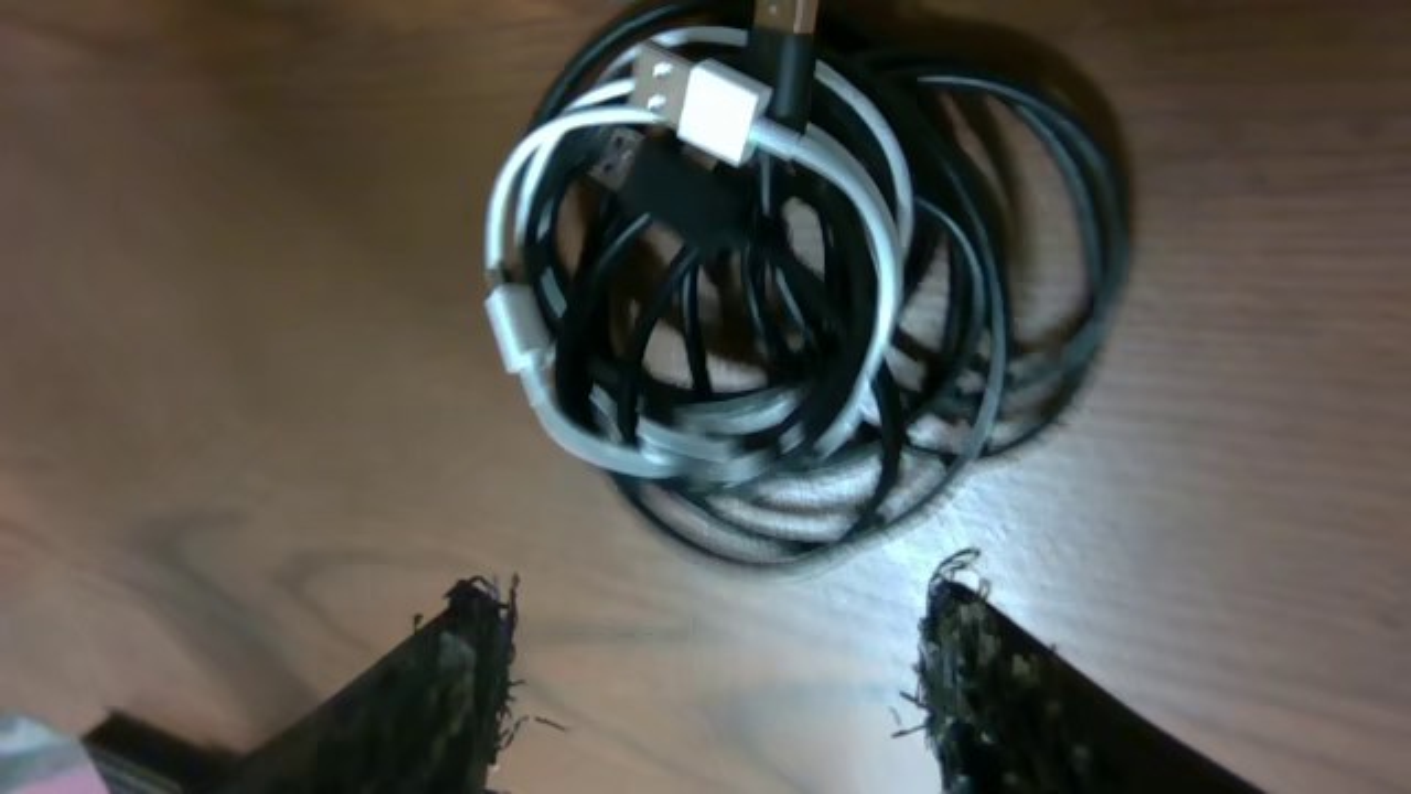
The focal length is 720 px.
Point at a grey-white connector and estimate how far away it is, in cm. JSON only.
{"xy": [708, 98], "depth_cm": 12.4}
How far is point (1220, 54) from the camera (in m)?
0.128
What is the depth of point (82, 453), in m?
0.347
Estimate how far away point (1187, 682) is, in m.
0.178
